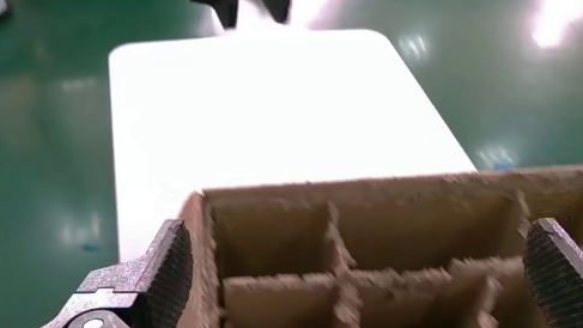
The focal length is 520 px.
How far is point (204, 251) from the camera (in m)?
0.396
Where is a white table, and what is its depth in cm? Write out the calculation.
Location: (265, 107)
Endpoints: (113, 154), (414, 78)
Span in pixels = √((414 − 113)² + (154 − 78)²) = 310 px
Physical span ≈ 57.8 cm
Depth = focal length × physical span / span in pixels = 520 × 57.8 / 310 = 97.0 cm
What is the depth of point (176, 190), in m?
0.787
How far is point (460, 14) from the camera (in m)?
2.795
